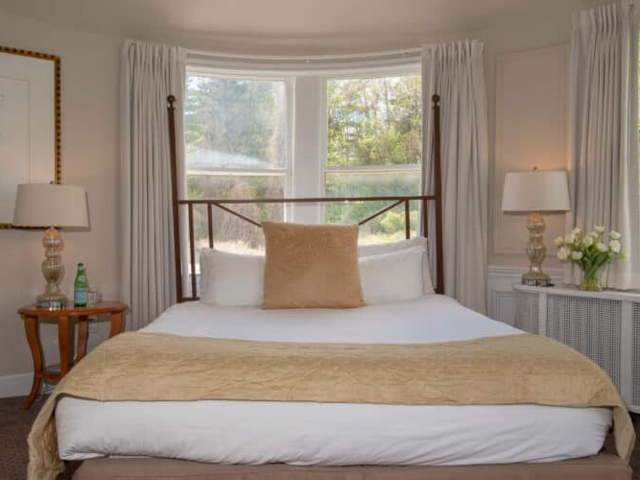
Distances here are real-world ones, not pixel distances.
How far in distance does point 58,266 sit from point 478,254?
2584mm

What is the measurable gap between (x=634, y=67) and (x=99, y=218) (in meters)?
3.35

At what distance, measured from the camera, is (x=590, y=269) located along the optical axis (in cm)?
291

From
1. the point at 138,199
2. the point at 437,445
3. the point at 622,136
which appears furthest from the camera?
the point at 138,199

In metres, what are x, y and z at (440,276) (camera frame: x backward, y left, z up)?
(-3.53, -0.80, -0.24)

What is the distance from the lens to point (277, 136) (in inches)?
155

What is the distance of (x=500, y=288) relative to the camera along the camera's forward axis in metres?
3.57

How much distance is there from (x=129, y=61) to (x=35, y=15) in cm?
57

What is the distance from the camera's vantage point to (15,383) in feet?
10.9

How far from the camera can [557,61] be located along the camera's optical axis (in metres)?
3.35

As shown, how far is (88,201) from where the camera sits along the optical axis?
11.6 ft

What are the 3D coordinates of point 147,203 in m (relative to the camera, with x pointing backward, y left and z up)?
(-3.56, 1.14, 0.24)

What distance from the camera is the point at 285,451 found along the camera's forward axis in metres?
1.55

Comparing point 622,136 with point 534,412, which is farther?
point 622,136

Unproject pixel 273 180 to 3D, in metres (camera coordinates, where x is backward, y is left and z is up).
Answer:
(-3.92, 0.34, 0.43)

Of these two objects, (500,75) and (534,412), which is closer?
(534,412)

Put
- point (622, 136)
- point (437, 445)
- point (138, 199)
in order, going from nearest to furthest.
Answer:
point (437, 445) < point (622, 136) < point (138, 199)

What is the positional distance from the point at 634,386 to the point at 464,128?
1.80 metres

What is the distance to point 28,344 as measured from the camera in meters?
3.33

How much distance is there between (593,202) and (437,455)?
2.11 metres

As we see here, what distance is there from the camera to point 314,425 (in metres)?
1.55

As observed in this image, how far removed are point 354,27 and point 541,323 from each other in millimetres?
2222
